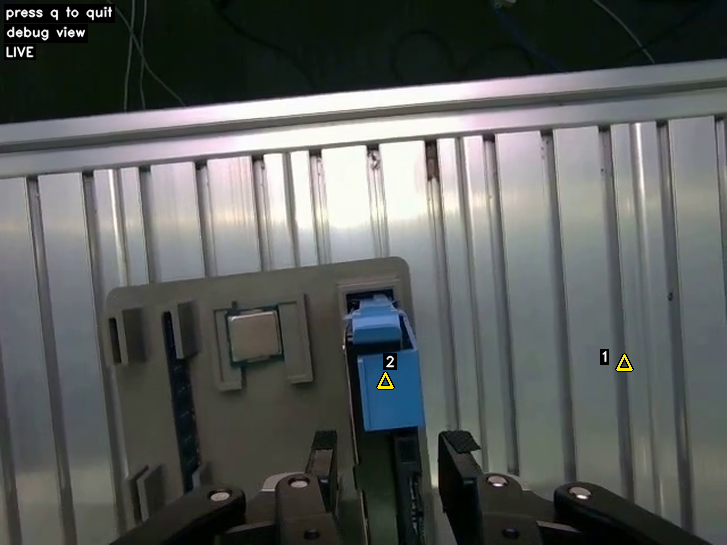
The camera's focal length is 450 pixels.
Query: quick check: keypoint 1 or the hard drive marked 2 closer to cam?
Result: The hard drive marked 2 is closer.
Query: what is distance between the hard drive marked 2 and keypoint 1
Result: It's about 24.0 cm.
